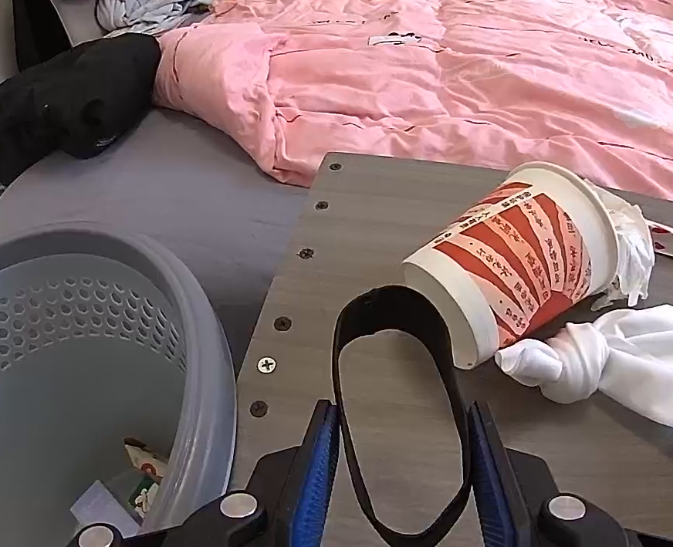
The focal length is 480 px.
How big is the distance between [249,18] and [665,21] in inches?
50.79

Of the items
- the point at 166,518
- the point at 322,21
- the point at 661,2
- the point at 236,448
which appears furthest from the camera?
the point at 661,2

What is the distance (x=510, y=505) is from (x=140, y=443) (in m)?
0.38

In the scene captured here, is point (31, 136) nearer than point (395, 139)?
No

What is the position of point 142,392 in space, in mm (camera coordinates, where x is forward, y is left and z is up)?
(332, 149, -86)

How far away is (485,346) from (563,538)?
0.11m

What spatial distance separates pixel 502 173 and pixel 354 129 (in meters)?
0.27

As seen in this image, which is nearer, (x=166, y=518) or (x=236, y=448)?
(x=166, y=518)

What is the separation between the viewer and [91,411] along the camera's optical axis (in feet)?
1.12

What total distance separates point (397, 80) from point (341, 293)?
1.634ft

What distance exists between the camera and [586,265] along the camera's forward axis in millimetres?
178

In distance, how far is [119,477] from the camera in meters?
0.38

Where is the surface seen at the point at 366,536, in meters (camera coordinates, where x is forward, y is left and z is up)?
(0.155, -0.009, -0.096)

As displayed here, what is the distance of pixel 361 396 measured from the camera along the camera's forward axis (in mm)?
198

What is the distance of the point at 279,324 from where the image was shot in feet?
0.75

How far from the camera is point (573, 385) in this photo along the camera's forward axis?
0.17 m

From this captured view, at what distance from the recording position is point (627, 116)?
521 millimetres

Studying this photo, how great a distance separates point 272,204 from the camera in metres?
0.51

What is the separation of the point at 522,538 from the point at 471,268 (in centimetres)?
11.9

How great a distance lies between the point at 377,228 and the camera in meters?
0.27

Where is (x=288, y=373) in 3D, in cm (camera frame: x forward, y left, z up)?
(20.8, 2.2, -4.4)

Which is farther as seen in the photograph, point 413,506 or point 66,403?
point 66,403

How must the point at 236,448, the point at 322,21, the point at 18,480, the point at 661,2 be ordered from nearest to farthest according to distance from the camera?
1. the point at 236,448
2. the point at 18,480
3. the point at 322,21
4. the point at 661,2
